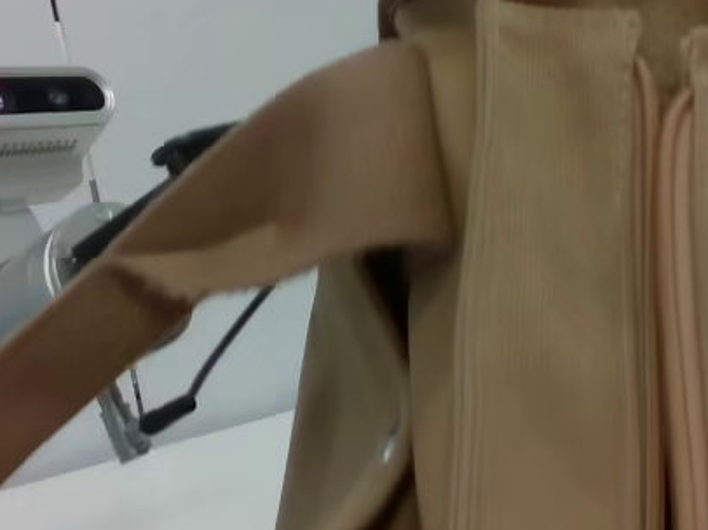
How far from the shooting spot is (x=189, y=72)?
0.827 metres

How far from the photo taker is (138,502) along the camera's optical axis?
2.529 feet

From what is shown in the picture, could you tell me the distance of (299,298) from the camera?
34.63 inches

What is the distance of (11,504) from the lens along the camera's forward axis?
2.648ft

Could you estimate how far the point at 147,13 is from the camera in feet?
2.666

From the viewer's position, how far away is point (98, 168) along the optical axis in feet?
2.674

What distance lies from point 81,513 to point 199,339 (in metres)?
0.160

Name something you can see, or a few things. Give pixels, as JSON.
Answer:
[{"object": "zipper", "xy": [665, 337]}, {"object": "handle strap", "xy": [180, 285]}]

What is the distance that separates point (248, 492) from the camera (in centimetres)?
75.1

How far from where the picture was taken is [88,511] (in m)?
0.772

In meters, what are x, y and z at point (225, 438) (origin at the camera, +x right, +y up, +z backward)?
(-0.103, -0.140, -0.865)

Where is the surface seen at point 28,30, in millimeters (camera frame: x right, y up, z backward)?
(-239, 173, -788)
